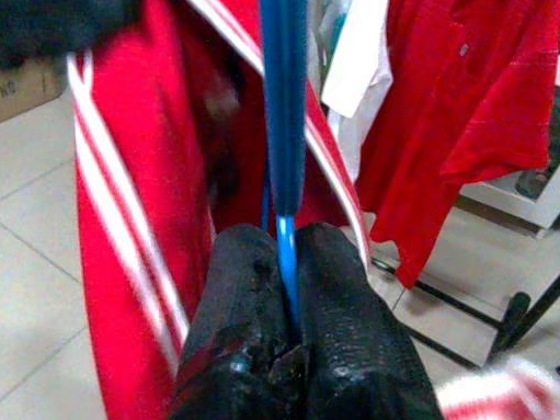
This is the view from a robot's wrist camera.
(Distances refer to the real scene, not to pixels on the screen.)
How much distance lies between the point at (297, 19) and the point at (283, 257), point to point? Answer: about 40 millimetres
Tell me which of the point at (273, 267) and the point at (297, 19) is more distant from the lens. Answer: the point at (273, 267)
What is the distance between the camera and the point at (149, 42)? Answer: about 123 millimetres
